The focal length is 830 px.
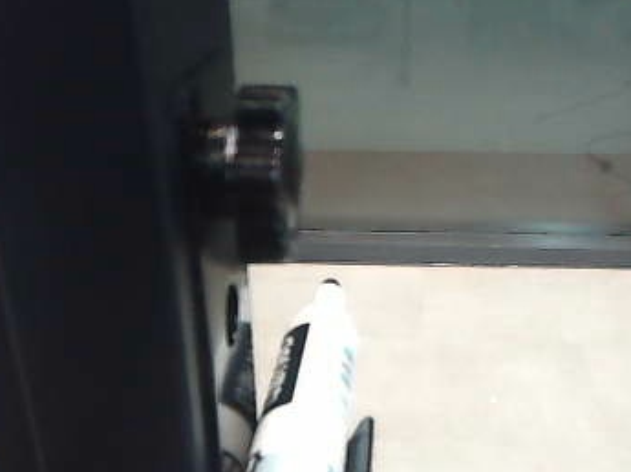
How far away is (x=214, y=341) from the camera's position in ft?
0.359

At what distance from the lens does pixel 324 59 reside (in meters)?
1.689

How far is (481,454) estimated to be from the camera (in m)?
1.328

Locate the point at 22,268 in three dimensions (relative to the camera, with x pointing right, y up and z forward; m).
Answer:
(-0.033, -0.004, 0.096)

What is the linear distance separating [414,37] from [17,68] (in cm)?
162.7

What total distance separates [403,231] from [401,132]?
0.775 ft

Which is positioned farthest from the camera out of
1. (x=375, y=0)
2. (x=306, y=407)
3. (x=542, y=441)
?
(x=375, y=0)

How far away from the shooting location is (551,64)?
1.655 m

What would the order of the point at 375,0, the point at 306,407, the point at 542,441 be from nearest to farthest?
1. the point at 306,407
2. the point at 542,441
3. the point at 375,0

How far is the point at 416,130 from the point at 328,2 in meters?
0.319

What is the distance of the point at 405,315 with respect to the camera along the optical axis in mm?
1702

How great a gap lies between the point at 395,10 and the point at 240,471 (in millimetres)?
1587

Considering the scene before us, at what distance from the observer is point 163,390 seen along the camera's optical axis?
0.102 metres

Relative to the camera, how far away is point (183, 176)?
0.095 metres

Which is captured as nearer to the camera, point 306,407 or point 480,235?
point 306,407

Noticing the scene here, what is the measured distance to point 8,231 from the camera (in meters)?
0.094

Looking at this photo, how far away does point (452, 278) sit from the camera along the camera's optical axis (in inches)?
71.96

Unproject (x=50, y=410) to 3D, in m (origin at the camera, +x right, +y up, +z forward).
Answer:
(-0.033, -0.022, 0.105)

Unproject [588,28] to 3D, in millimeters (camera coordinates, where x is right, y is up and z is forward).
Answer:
(537, 409, 1613)

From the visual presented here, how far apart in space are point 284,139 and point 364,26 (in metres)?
1.602

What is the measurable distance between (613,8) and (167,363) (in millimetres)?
1671

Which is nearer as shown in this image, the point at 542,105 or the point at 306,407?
the point at 306,407
